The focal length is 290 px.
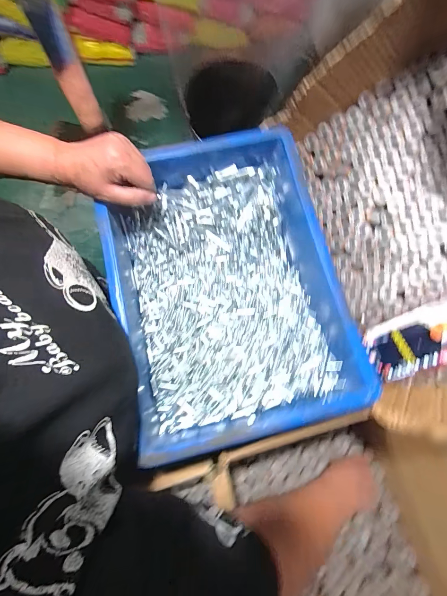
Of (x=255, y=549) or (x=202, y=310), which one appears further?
(x=202, y=310)

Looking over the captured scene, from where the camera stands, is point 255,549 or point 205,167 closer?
point 255,549

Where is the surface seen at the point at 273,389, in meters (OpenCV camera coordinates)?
(0.067, 0.123, 0.390)

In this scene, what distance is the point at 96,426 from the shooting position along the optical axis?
23.9 cm

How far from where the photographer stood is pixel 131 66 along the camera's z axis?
1732mm

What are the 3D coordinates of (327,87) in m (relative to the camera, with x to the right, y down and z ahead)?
(0.155, -0.313, 0.430)

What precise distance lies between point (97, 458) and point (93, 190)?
11.98 inches

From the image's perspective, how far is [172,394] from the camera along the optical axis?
1.293 feet

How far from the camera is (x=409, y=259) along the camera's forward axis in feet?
1.36

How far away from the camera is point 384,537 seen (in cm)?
54.9

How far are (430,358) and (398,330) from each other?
0.05 meters

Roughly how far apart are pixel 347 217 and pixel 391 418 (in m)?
0.30

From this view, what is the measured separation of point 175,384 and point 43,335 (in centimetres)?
20.3

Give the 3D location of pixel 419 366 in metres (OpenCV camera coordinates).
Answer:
(0.266, 0.093, 0.393)

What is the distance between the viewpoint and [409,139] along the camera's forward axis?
397 mm

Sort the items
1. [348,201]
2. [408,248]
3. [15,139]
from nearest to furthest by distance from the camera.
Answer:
1. [15,139]
2. [408,248]
3. [348,201]

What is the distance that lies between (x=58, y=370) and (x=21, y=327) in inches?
1.68

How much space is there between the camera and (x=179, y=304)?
17.36 inches

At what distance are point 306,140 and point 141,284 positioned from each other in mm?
373

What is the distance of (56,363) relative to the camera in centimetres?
23.1

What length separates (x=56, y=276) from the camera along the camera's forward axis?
0.26 m

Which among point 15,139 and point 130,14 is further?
point 130,14

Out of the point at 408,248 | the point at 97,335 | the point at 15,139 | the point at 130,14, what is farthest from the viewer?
the point at 130,14
